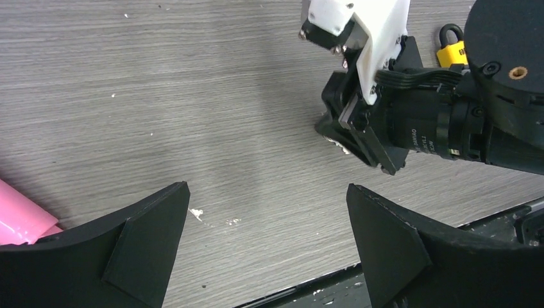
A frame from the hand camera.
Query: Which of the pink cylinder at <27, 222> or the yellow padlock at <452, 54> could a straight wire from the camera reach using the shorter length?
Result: the pink cylinder
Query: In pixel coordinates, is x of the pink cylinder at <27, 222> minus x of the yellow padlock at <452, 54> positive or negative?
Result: negative
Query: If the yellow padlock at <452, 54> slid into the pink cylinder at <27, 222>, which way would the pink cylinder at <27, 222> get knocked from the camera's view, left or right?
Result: left
